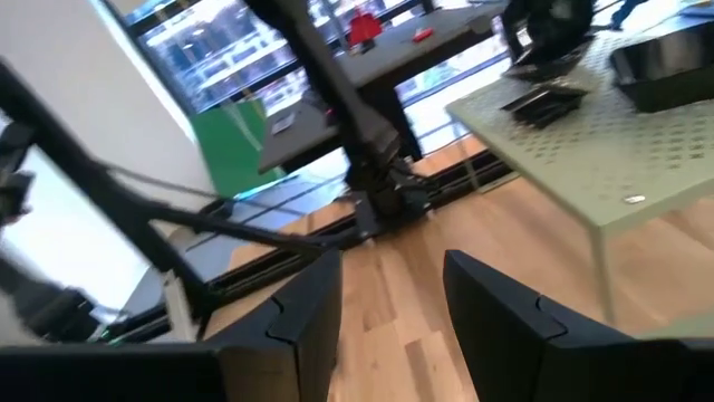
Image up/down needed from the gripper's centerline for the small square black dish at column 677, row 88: Up
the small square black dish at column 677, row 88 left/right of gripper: Right
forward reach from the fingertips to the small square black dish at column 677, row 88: 7.6in
